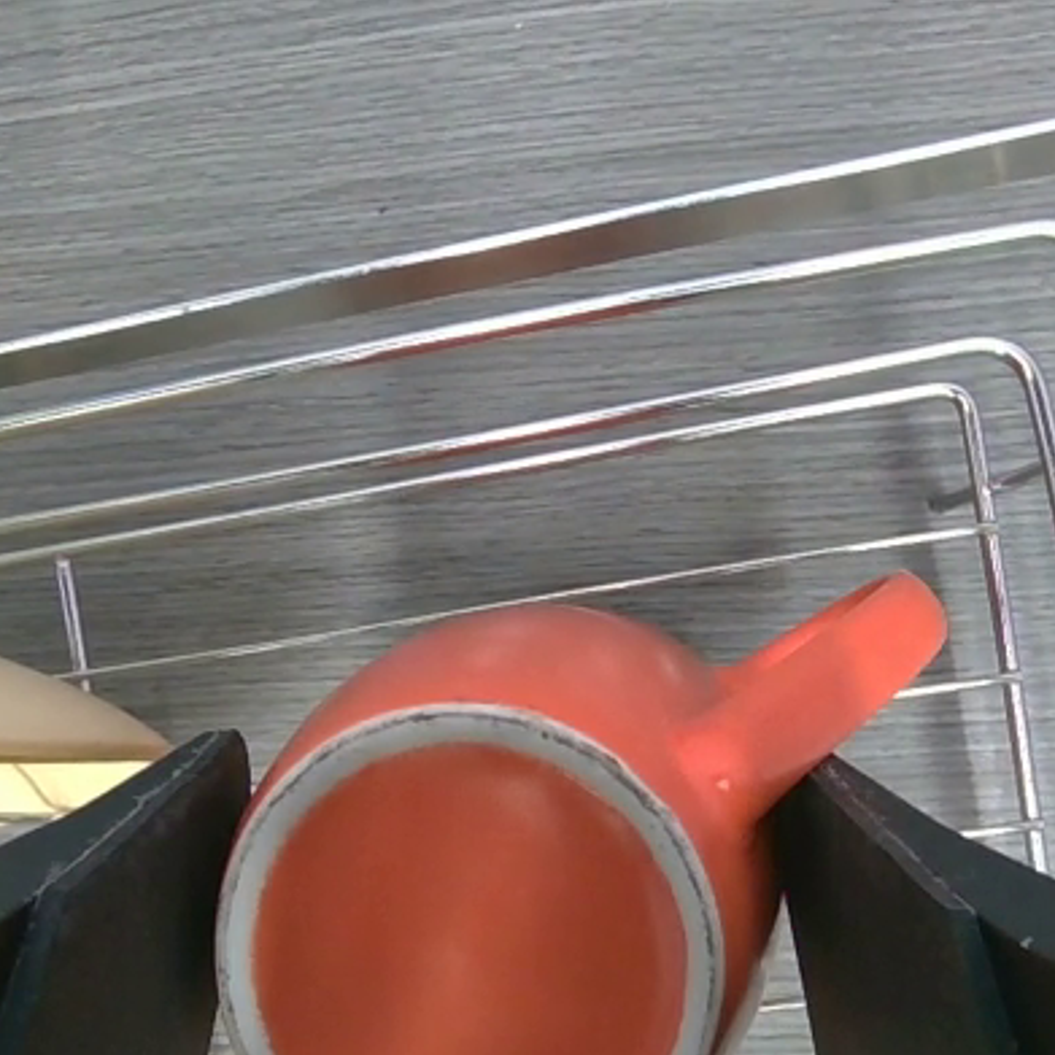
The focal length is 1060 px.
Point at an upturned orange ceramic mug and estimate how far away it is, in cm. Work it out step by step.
Location: (478, 970)
Edges: (310, 714), (765, 945)
Span in pixels = sqrt((765 - 310)^2 + (945 - 714)^2) = 510 px
True span ≈ 5.9 cm
Depth = focal length * true span / span in pixels = 1060 * 5.9 / 510 = 12.3 cm
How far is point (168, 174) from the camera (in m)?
0.249
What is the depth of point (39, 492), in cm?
25.6
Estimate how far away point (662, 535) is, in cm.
23.8
